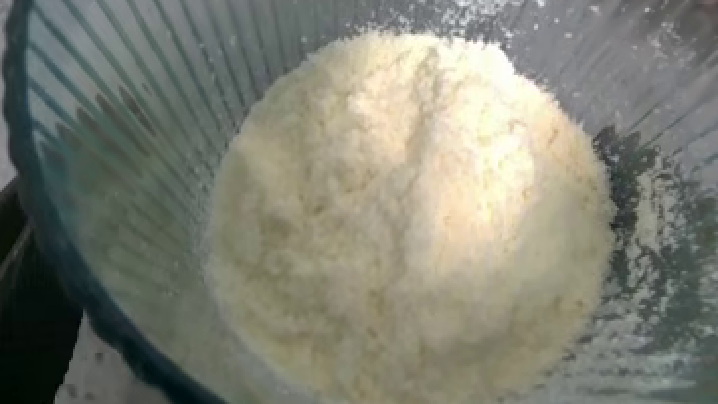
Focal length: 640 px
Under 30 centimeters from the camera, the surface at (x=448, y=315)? yes
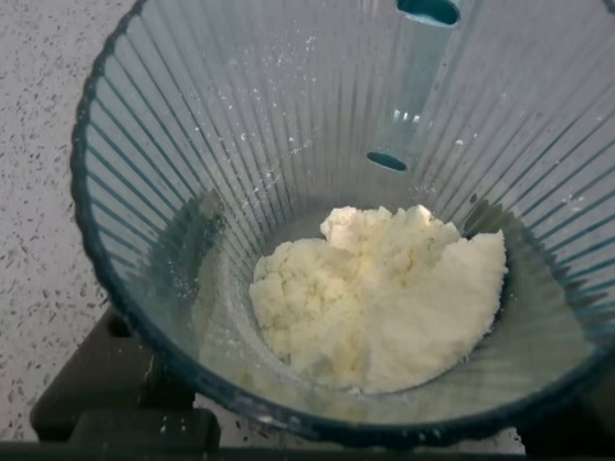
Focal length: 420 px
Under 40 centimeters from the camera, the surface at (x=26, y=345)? yes
